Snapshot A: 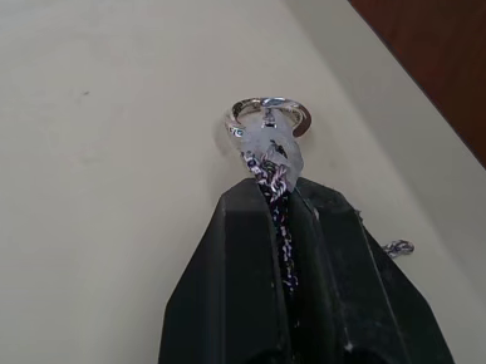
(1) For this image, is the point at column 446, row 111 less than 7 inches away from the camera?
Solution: yep
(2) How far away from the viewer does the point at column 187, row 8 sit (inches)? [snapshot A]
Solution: 6
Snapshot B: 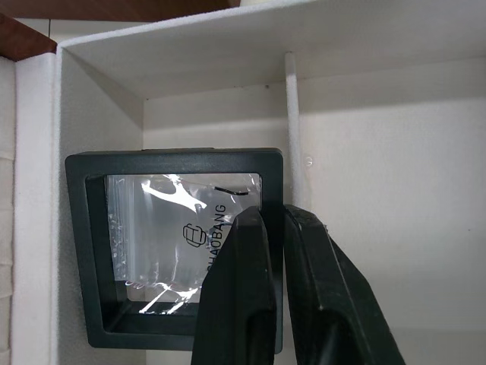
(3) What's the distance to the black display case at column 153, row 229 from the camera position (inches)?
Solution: 4
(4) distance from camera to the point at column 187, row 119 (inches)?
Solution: 6
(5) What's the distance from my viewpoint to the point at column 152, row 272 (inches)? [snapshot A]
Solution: 4
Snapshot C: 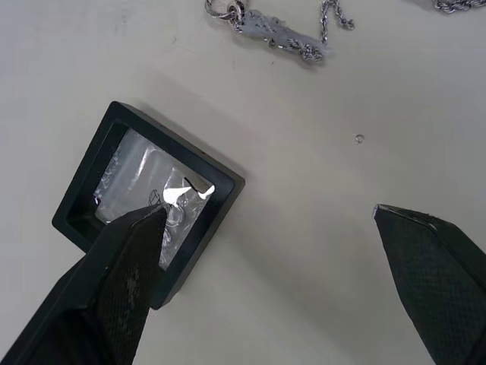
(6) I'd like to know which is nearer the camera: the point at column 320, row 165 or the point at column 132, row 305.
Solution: point at column 132, row 305
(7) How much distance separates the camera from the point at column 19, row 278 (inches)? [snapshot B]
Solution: 4
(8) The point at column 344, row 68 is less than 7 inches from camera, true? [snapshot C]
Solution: yep
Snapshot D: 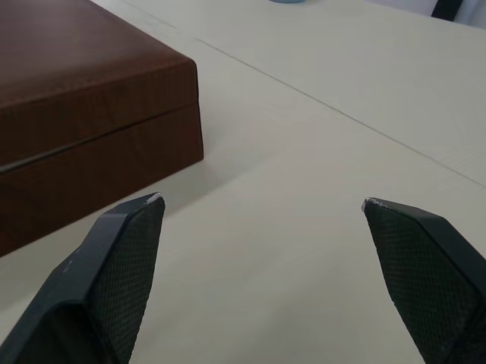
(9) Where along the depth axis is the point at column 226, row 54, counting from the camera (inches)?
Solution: 14
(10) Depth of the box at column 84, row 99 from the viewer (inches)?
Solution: 6
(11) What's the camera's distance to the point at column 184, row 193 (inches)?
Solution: 8
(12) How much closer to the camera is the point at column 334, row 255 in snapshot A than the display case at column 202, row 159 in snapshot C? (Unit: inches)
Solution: 2
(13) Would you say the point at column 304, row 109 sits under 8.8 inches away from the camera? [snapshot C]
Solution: yep
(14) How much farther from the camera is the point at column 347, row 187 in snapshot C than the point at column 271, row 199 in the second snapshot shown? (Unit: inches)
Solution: 1
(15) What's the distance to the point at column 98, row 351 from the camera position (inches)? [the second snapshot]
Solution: 4
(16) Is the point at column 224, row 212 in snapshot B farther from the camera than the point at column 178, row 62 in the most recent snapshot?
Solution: nope
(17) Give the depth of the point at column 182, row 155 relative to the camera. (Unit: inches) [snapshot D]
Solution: 8
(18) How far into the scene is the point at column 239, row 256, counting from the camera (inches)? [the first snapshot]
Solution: 3
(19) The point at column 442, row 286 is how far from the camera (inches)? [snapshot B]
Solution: 5
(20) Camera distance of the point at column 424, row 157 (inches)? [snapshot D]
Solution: 9
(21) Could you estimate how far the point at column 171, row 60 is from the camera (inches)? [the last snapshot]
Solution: 7
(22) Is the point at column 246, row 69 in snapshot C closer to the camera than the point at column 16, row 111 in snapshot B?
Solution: nope
